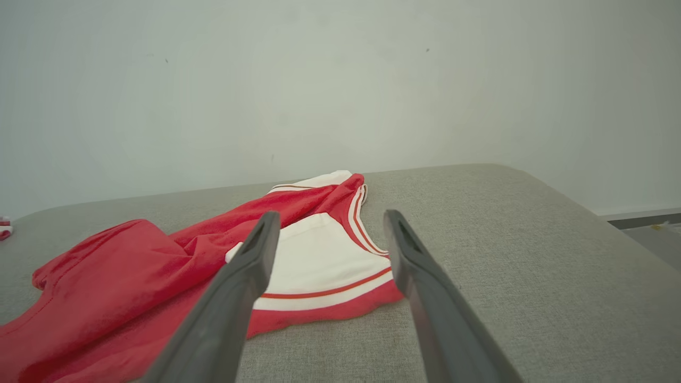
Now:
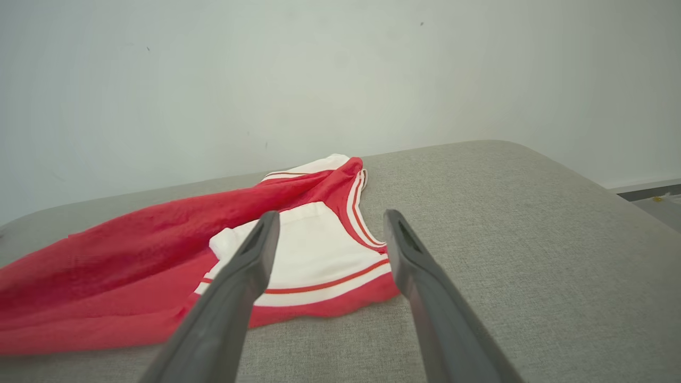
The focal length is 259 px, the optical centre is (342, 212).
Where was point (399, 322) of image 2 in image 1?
[392, 335]
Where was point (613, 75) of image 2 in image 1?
[611, 106]
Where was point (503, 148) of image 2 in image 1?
[501, 172]
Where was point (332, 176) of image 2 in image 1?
[335, 190]
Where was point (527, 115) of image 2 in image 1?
[527, 140]
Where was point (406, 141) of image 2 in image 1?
[408, 159]
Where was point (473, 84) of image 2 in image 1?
[476, 109]
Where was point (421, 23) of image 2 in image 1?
[428, 50]
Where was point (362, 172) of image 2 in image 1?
[362, 187]
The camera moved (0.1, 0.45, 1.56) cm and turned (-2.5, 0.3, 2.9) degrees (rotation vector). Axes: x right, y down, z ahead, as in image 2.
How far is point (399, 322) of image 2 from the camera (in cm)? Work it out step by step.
Same point in image 1: (392, 335)
Lens distortion: small
Corrected for the turn = (392, 335) rotated by (2.5, -0.3, -2.9) degrees = (395, 319)
Parallax in x = 395 - 399 = -4 px, too small to triangulate
Depth by eye ≈ 19.0 cm
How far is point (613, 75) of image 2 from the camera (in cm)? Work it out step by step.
Same point in image 1: (611, 106)
Lens distortion: too large to triangulate
Depth by eye ≈ 56.0 cm
